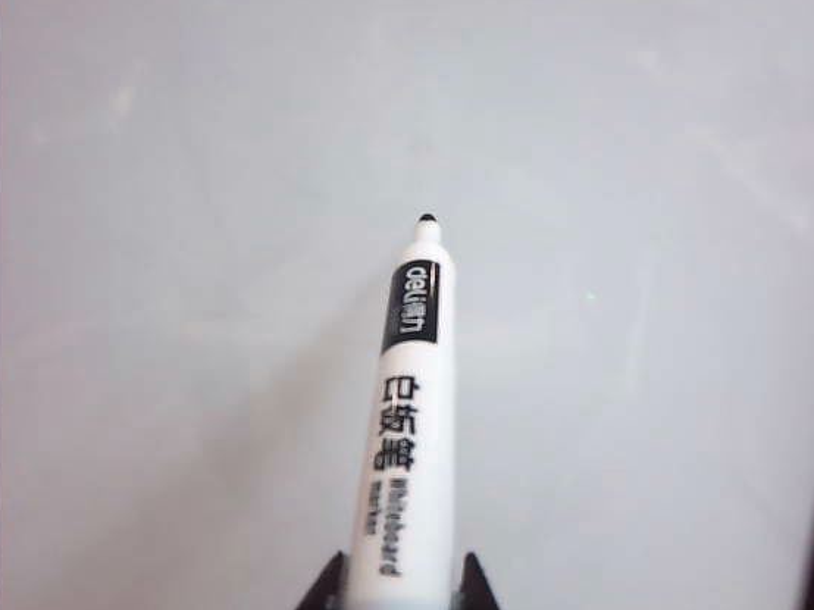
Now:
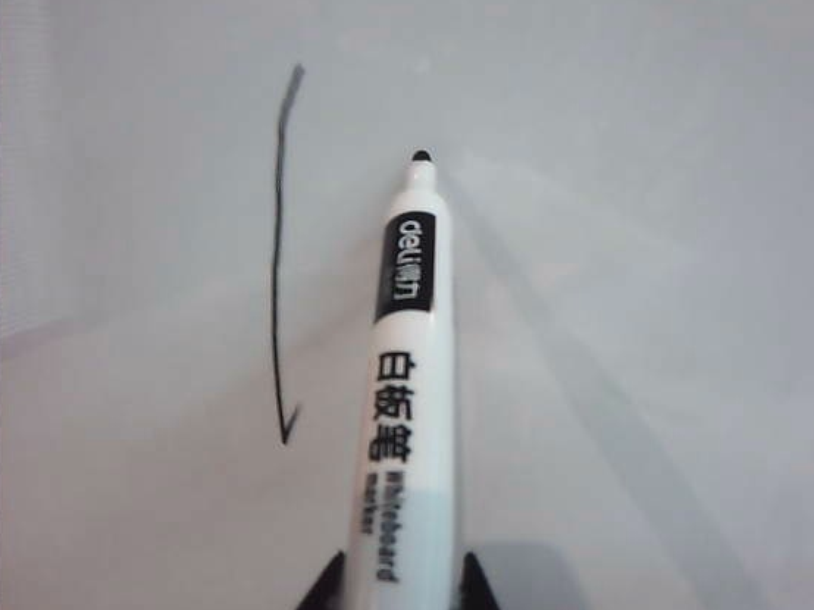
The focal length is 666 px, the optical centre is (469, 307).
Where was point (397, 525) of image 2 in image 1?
moved
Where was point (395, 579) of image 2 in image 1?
moved
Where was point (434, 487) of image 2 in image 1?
moved
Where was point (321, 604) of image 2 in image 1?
on the gripper
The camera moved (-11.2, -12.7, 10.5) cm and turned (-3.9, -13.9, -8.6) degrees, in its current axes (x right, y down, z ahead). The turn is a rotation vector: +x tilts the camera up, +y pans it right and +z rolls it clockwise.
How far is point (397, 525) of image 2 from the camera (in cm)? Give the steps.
In image 1: it moved, so can't triangulate
Estimated depth: about 9.4 cm
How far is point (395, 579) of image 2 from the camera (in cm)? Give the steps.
In image 1: it moved, so can't triangulate
Estimated depth: about 8.8 cm
